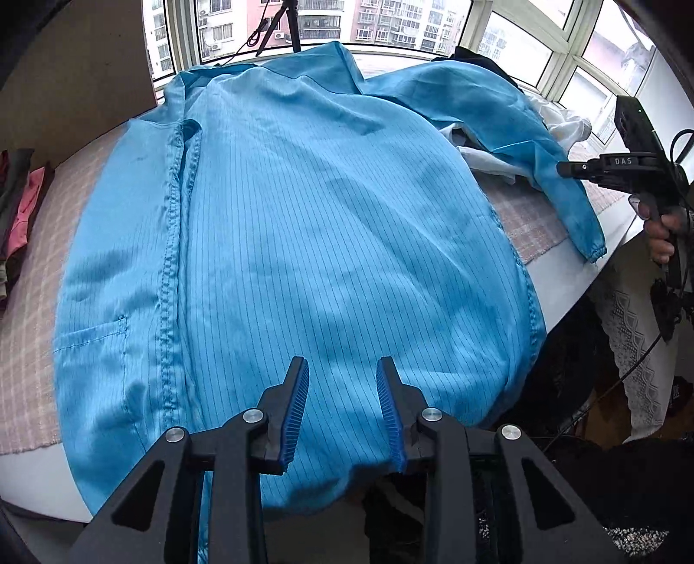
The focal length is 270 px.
From the camera, how far is the spot at (473, 336) (centimetres)?
=> 18.9 cm.
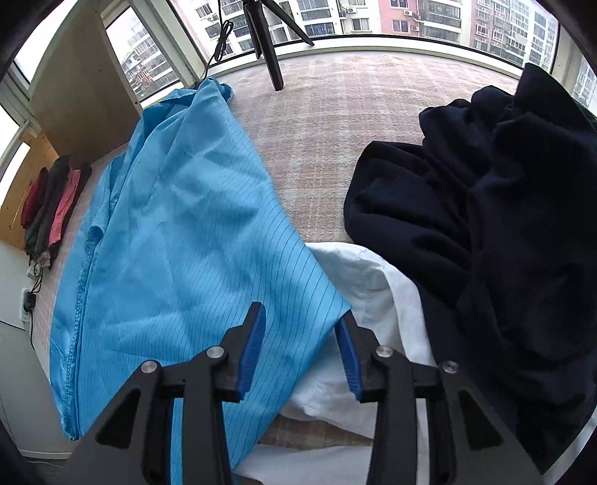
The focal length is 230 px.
From the camera, how far is the spot at (263, 407) (centimetres)?
=> 11.0 cm.
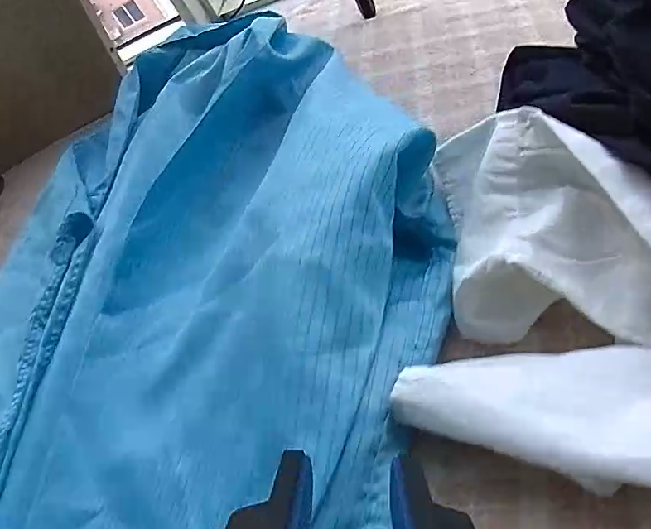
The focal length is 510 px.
From the camera, how far is the spot at (189, 245) (centimetres)?
=> 34.0 cm.
